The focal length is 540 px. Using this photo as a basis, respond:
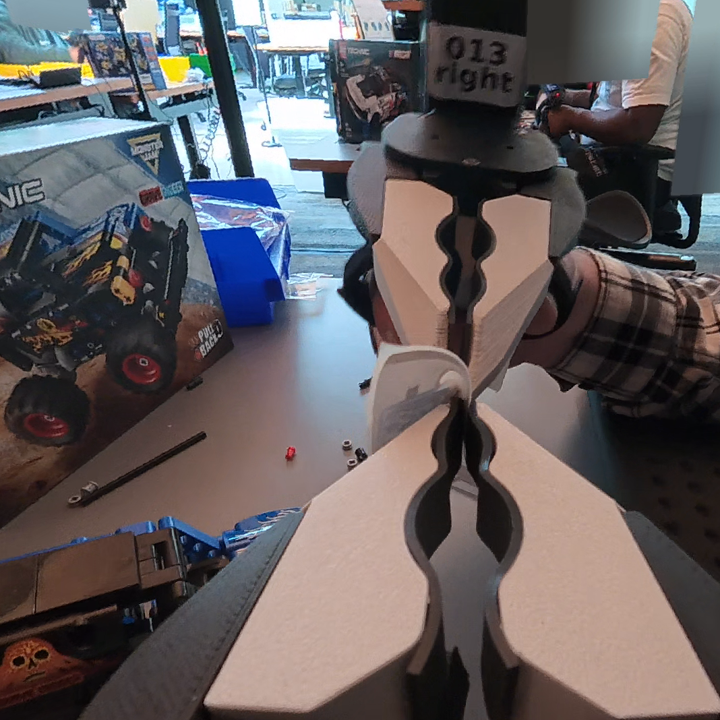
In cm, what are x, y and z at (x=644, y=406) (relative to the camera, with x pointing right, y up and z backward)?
(20.4, -3.3, -35.8)

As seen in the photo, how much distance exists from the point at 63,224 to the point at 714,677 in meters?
0.443

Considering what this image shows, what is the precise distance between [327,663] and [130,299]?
1.437 feet

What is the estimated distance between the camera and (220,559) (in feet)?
0.826

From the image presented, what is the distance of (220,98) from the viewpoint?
1.542 meters

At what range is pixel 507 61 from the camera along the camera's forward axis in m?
0.237

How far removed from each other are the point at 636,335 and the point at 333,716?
33.0cm

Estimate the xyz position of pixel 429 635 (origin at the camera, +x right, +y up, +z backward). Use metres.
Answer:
(0.009, -0.037, -0.067)

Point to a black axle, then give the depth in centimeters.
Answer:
(141,467), 41.7 centimeters

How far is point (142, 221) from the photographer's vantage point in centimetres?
47.5

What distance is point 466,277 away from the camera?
0.775 ft

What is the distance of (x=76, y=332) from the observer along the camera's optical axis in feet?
1.400

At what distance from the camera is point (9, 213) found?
388 mm

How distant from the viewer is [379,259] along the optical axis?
187 millimetres
